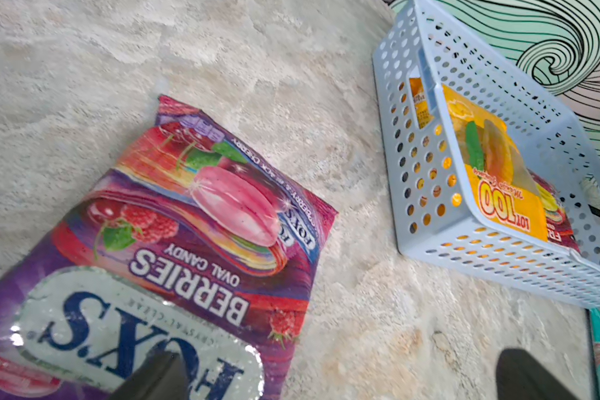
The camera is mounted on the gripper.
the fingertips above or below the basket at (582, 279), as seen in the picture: below
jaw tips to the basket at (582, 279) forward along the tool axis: 21 centimeters
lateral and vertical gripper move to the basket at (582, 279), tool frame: right: 23 centimeters, then down: 17 centimeters
